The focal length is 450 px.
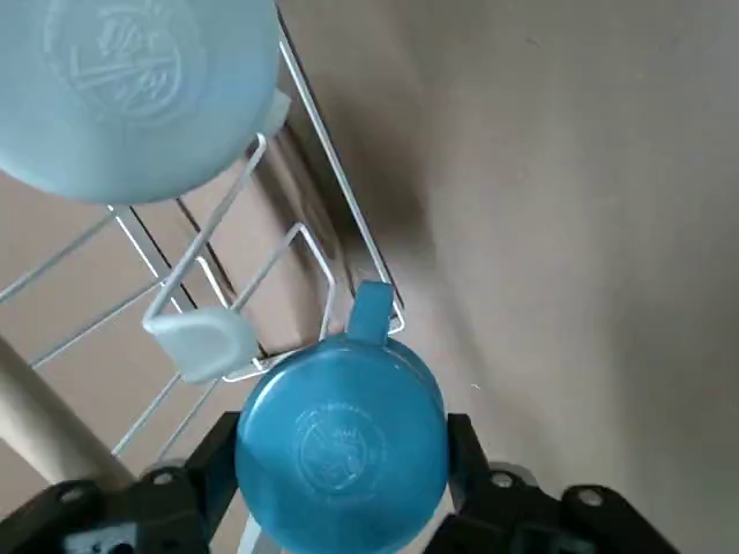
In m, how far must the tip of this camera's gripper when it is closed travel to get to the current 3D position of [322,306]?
0.138

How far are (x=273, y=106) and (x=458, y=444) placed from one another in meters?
0.104

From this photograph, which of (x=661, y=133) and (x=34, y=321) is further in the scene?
(x=34, y=321)

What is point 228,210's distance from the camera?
0.259 m

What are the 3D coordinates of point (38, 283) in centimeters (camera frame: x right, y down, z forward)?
(-21.6, 0.0, 28.8)

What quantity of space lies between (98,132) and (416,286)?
0.213 metres

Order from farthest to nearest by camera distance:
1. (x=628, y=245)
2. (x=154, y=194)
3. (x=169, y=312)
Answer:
(x=169, y=312) → (x=628, y=245) → (x=154, y=194)

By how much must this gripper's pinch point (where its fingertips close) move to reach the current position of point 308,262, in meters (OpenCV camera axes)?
(-0.030, -0.063, 0.117)

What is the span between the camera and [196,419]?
340mm

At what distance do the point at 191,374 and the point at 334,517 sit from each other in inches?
2.20

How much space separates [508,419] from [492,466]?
0.236m

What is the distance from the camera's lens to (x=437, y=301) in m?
0.284

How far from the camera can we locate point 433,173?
9.66 inches

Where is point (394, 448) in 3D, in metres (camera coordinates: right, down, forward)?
(0.006, 0.045, 0.123)

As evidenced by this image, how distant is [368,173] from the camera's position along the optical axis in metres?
0.247

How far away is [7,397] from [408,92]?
0.203 meters

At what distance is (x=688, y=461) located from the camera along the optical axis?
1.121ft

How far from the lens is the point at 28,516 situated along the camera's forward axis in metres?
0.090

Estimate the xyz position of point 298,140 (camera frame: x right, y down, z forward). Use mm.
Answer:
(-39, -76, 238)

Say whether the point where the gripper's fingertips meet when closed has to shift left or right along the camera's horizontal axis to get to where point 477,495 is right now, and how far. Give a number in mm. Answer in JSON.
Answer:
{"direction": "right", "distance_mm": 31}

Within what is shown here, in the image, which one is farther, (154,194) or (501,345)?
(501,345)

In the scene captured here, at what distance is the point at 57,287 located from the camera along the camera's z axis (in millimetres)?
290

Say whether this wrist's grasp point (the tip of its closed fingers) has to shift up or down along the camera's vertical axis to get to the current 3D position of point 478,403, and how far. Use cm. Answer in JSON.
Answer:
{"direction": "down", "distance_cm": 3.6}

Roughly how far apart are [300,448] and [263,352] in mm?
193

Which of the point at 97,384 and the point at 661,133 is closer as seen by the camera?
the point at 661,133

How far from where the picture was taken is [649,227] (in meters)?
0.255

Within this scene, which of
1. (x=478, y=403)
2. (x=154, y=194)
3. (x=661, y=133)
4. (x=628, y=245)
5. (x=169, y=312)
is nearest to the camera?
(x=154, y=194)
